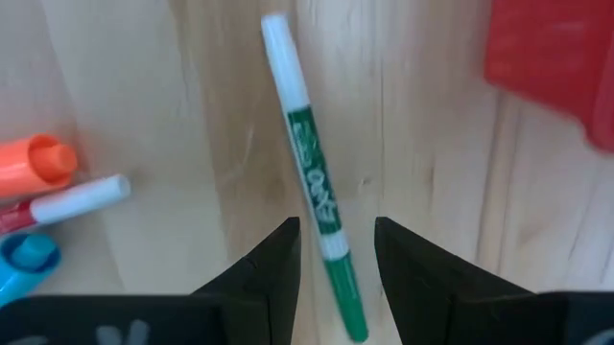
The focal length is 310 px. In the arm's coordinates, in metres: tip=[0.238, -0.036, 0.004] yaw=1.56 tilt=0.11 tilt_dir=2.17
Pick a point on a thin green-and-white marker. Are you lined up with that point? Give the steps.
Thin green-and-white marker: at (312, 182)
Spot straight below the gripper: (333, 216)
Error right in the image ~ -0.008 m
Error up in the image ~ 0.013 m
Image right, in the arm's axes = (cos(yaw), sin(yaw)) = (cos(1.56), sin(1.56)) = (0.011, 1.000)
Image up, in the arm's axes = (-sin(yaw), cos(yaw)) = (-1.000, 0.011)
Move = error right * image right + error up * image up = -0.008 * (0.011, 1.000) + 0.013 * (-1.000, 0.011) = (-0.013, -0.008) m
Goal = tip + move = (0.238, -0.036) + (-0.013, -0.008) = (0.225, -0.044) m
Length of the move = sqrt((-0.013)**2 + (-0.008)**2) = 0.015 m
Lined up (within 0.02 m)? 0.015 < 0.02, so yes
